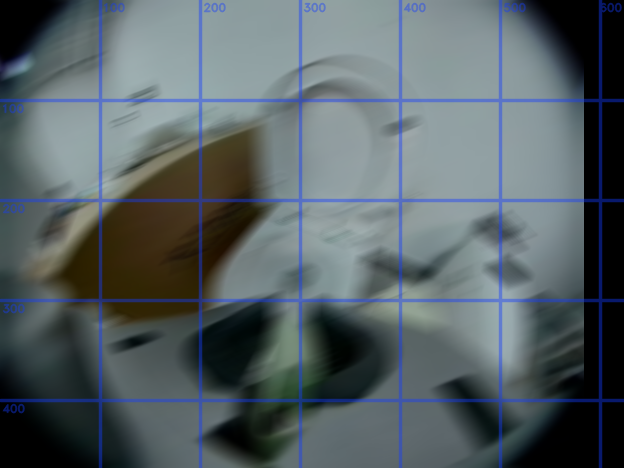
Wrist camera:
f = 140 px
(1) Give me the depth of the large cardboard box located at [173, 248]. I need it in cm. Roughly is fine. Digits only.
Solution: 32
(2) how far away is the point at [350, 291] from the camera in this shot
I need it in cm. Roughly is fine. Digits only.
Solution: 33
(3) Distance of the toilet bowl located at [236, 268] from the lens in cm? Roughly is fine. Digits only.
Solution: 39
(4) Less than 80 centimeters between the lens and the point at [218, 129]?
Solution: Yep.
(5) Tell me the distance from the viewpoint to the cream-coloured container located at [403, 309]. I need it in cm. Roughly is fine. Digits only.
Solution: 28
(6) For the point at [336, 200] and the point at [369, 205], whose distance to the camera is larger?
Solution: point at [336, 200]
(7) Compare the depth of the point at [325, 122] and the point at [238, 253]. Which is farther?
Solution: point at [238, 253]
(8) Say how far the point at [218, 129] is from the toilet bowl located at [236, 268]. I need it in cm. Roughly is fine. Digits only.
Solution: 47
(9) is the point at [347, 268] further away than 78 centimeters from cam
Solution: Nope.
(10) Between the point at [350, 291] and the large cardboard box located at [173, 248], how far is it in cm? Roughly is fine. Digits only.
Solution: 48
